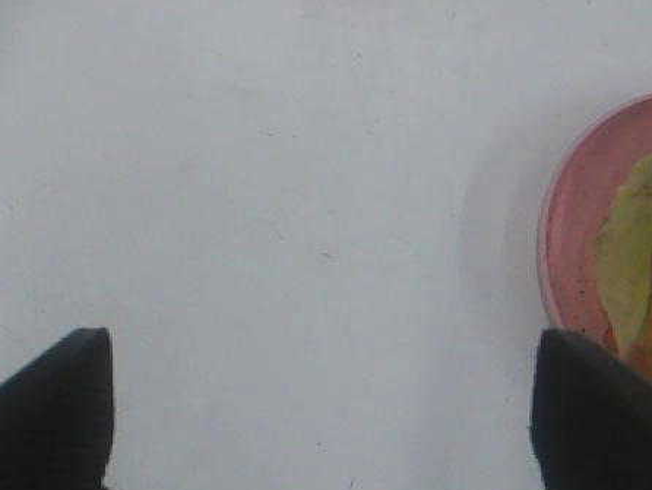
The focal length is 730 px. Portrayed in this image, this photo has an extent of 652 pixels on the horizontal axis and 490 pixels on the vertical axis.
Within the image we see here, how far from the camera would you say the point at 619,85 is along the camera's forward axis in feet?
1.46

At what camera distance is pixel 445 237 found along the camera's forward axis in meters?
0.41

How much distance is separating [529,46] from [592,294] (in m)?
0.17

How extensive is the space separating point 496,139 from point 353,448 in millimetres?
195

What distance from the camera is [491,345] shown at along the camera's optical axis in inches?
15.52

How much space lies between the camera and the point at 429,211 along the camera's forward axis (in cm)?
41.8

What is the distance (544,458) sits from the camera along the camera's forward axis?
12.0 cm

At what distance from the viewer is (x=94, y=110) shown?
17.11 inches

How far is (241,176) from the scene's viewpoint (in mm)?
423

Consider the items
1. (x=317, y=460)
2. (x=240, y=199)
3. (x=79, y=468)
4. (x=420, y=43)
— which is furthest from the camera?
(x=420, y=43)

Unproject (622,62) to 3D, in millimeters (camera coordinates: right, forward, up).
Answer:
(185, 451, 114)

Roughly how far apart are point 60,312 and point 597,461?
345mm

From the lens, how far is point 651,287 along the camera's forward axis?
0.37 meters

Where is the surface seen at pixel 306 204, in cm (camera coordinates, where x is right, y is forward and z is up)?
(-1.1, 41.8, 2.4)

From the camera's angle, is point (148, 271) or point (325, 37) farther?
point (325, 37)

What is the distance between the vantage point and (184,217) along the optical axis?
0.41m

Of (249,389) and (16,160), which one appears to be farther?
(16,160)

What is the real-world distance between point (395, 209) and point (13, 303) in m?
0.21

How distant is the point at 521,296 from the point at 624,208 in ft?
0.24

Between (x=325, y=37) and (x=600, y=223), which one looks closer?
(x=600, y=223)

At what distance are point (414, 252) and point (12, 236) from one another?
0.735 ft

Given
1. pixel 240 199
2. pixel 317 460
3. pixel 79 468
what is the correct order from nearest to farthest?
pixel 79 468 → pixel 317 460 → pixel 240 199

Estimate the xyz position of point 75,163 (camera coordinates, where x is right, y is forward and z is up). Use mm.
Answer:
(-146, 424, 48)
